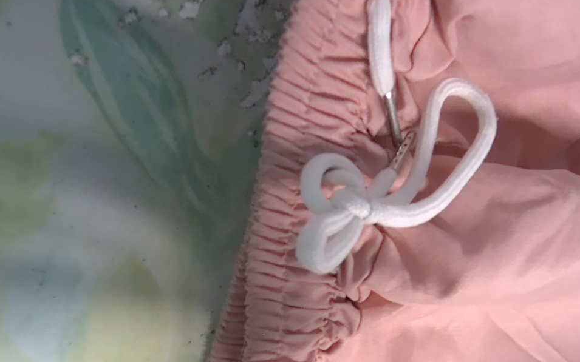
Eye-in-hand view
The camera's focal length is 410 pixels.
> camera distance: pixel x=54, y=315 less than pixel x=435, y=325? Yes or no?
yes
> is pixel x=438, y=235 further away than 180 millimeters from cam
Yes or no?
no
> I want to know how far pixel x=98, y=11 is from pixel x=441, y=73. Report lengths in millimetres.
102 millimeters
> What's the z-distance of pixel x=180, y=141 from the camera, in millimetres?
133 millimeters
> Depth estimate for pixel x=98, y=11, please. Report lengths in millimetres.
121 millimeters
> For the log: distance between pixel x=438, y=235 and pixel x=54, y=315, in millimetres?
125 millimeters
